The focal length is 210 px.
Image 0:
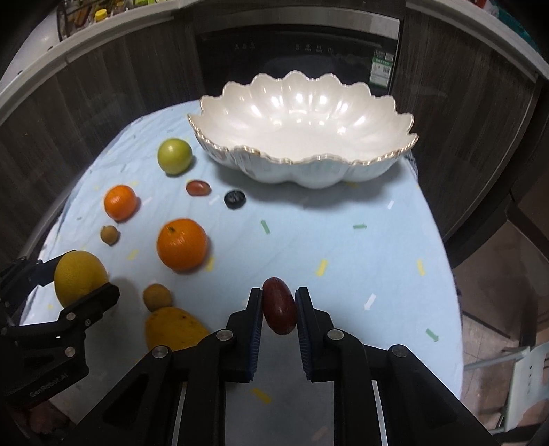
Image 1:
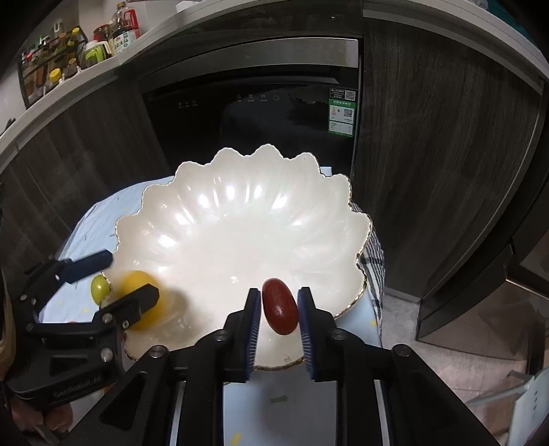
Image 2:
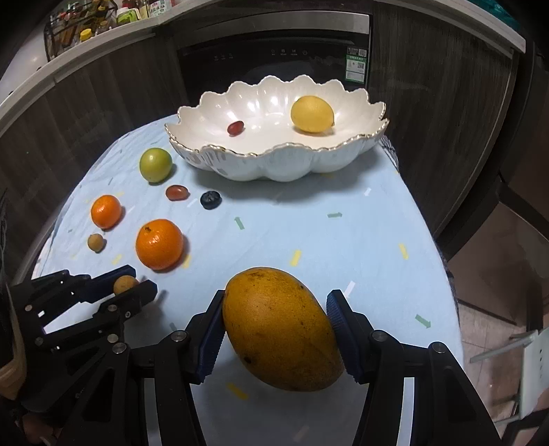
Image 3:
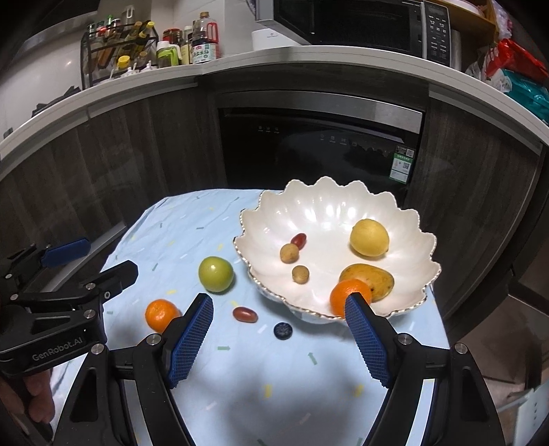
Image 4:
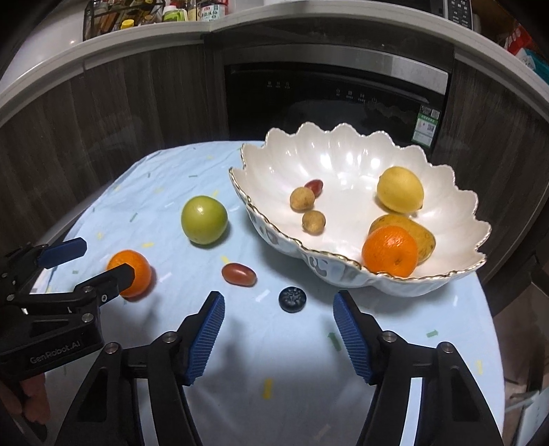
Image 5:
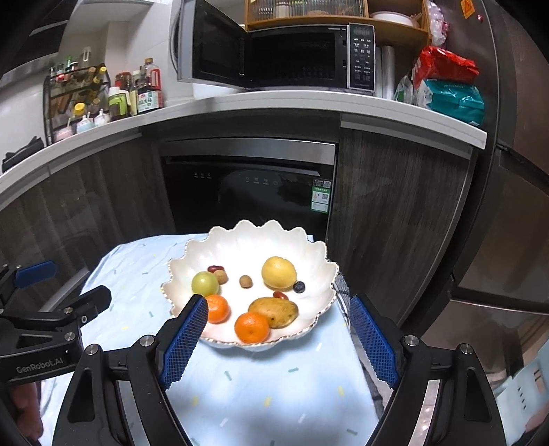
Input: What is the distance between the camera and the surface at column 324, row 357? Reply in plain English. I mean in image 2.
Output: By my estimate, the surface at column 324, row 357 is 8cm from the camera.
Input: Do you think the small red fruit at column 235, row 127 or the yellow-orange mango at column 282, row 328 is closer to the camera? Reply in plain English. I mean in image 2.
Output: Comparing how far the small red fruit at column 235, row 127 and the yellow-orange mango at column 282, row 328 are from the camera, the nearer is the yellow-orange mango.
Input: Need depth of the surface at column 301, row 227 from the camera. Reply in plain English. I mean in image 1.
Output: Looking through the camera, the surface at column 301, row 227 is about 25cm away.
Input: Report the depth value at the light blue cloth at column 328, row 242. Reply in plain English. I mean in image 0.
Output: By my estimate, the light blue cloth at column 328, row 242 is 19cm from the camera.
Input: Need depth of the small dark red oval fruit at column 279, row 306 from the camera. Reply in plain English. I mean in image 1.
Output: Measured from the camera, the small dark red oval fruit at column 279, row 306 is 10cm away.
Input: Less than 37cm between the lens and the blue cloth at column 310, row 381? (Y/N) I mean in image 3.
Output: Y.
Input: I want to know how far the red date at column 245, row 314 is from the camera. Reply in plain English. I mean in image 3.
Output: The red date at column 245, row 314 lies at roughly 24cm from the camera.
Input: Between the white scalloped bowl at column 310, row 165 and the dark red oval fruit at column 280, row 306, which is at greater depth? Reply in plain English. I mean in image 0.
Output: From the camera's viewpoint, the farther of the white scalloped bowl at column 310, row 165 and the dark red oval fruit at column 280, row 306 is the white scalloped bowl.
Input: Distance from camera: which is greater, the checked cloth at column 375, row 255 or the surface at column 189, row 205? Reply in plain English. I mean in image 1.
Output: Between the checked cloth at column 375, row 255 and the surface at column 189, row 205, the one lying at greater depth is the surface at column 189, row 205.
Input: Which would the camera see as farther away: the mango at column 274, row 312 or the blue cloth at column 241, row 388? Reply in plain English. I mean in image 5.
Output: Of the mango at column 274, row 312 and the blue cloth at column 241, row 388, the one sitting further away is the mango.
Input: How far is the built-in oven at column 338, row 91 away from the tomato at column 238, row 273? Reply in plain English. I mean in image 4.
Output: The straight-line distance between the built-in oven at column 338, row 91 and the tomato at column 238, row 273 is 44cm.
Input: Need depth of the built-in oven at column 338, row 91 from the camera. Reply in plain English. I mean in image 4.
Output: The built-in oven at column 338, row 91 appears at a camera distance of 40cm.
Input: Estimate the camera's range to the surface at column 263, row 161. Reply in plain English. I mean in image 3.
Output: The surface at column 263, row 161 is at a depth of 65cm.
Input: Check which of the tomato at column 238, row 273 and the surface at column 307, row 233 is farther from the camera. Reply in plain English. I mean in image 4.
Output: Looking at the tomato at column 238, row 273 and the surface at column 307, row 233, the one further back is the surface at column 307, row 233.
